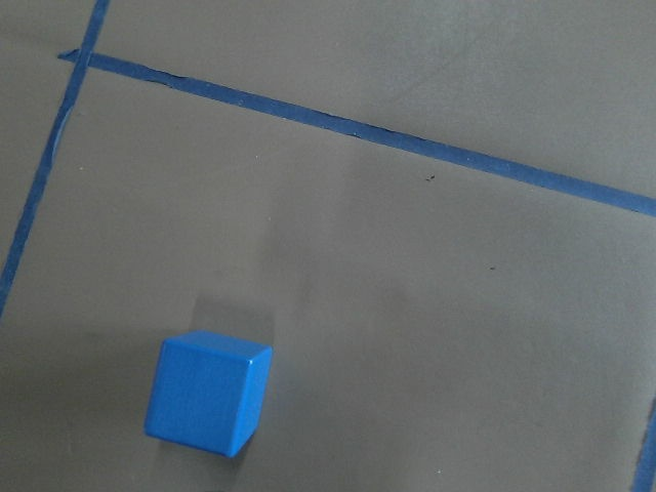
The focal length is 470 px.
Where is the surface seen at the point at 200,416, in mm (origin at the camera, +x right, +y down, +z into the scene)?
(-65, 87, 240)

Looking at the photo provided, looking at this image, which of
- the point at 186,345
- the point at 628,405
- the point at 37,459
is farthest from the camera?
the point at 37,459

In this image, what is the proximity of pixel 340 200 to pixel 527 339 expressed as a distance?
0.14m

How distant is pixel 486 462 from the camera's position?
27.5 centimetres

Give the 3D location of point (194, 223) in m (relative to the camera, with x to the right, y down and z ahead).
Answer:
(-0.086, -0.013, 0.302)

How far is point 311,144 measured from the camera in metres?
0.30

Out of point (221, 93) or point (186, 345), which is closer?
point (186, 345)

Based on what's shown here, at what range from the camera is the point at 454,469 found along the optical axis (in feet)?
0.91

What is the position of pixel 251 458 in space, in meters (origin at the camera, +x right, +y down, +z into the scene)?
(-0.047, 0.130, 0.287)

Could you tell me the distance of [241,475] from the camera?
287 millimetres

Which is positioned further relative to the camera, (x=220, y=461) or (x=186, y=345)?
(x=220, y=461)

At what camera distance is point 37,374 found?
30.3cm

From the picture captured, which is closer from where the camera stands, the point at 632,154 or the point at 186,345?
the point at 186,345

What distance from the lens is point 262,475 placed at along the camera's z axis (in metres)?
0.29

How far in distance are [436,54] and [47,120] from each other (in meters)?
0.26

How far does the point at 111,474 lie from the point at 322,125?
0.25 meters

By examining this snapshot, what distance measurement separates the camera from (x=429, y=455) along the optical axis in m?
0.28

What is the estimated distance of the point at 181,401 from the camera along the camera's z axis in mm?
241

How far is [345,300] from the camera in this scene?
0.29 meters

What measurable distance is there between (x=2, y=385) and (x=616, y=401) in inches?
14.85

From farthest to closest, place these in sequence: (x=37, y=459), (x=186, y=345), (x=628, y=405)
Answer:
(x=37, y=459) > (x=628, y=405) > (x=186, y=345)

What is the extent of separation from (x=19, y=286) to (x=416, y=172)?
0.27 m

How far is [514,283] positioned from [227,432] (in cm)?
18.1
